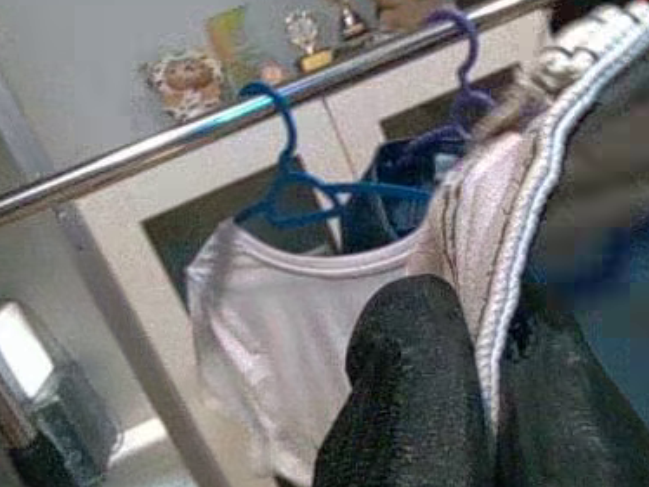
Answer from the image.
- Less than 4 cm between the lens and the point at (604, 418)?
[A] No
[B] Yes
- A
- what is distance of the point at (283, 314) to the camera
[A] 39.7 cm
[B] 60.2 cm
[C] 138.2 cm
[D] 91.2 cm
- B
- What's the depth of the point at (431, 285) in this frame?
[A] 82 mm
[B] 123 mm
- A
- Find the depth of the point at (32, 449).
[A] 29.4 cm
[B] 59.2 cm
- B
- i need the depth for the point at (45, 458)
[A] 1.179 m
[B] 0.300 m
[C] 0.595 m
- C
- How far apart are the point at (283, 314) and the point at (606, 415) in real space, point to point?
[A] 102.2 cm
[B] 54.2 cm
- B
